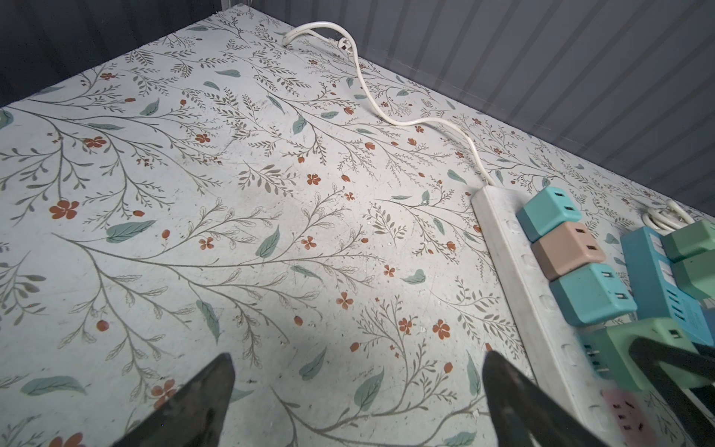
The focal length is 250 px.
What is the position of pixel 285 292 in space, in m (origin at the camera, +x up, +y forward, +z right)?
(-0.055, 0.213, -0.061)

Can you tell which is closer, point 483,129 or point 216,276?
point 216,276

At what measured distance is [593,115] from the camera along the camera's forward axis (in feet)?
1.61

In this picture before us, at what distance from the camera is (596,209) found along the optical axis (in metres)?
0.42

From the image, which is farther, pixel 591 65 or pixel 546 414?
pixel 591 65

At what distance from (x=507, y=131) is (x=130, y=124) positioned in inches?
22.68

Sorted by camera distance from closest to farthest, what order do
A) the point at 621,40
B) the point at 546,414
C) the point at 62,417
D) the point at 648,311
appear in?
the point at 546,414
the point at 62,417
the point at 648,311
the point at 621,40

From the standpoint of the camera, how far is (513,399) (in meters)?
0.08

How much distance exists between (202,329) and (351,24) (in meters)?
0.56

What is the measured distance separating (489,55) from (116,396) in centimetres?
64.4

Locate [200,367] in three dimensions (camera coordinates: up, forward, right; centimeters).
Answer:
(-9.2, 17.1, -10.8)

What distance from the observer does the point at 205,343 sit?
7.06 inches

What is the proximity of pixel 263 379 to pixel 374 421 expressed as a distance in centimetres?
8.4

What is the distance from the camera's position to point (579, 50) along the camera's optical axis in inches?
17.01

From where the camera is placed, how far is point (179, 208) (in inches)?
9.00

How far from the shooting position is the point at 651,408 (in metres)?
0.24

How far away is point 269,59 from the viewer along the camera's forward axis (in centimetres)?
40.2

